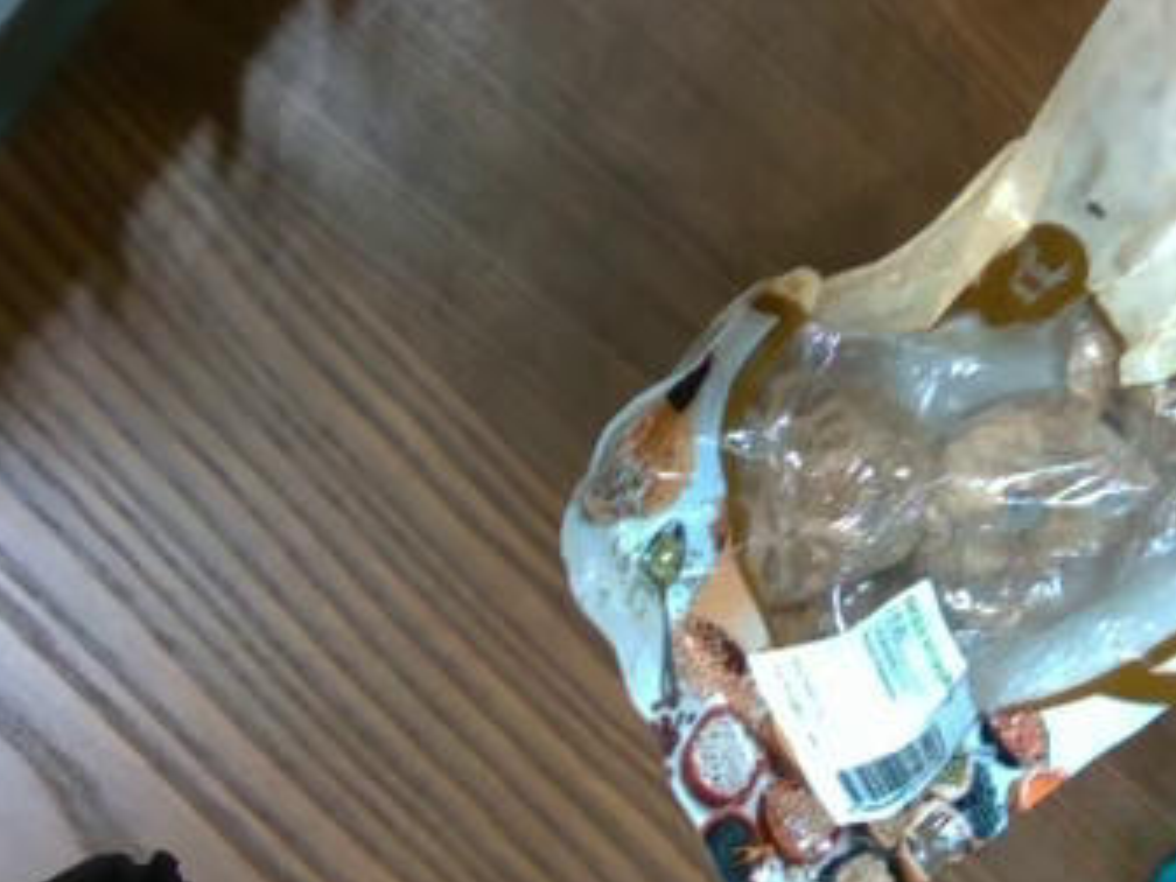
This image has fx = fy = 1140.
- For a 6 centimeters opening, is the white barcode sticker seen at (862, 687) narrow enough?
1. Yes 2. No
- 1.
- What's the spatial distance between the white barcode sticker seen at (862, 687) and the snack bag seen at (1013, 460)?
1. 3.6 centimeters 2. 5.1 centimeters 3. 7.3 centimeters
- 2.
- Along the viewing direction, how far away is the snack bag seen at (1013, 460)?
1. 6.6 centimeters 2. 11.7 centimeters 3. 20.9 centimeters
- 3.
